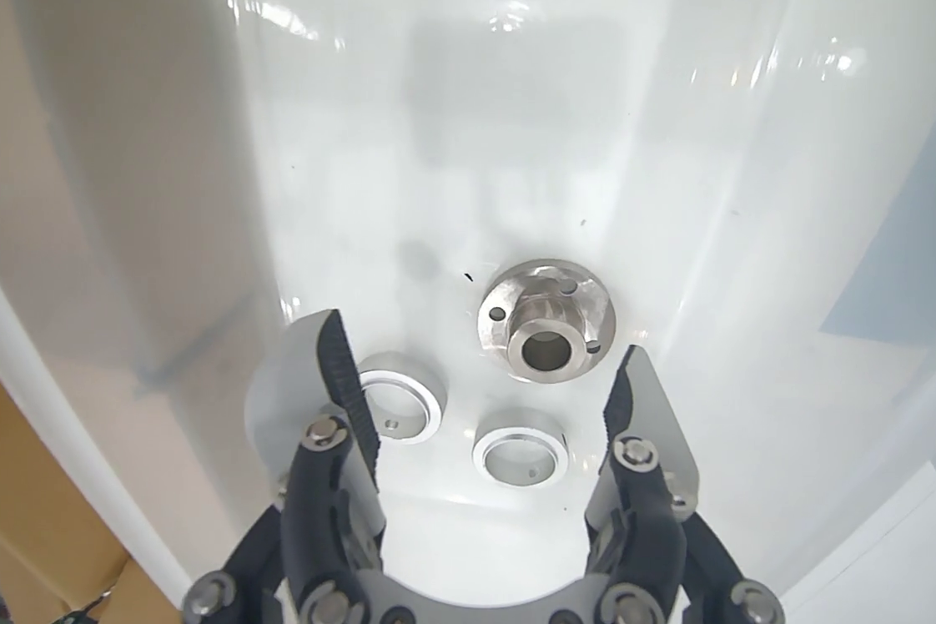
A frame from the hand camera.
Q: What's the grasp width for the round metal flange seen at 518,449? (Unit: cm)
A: 4.7 cm
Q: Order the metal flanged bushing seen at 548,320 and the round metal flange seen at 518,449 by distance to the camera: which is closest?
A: the metal flanged bushing
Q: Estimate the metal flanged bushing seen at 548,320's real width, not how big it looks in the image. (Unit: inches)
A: 2.2 in
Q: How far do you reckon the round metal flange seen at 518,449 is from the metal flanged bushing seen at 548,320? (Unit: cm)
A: 9.1 cm
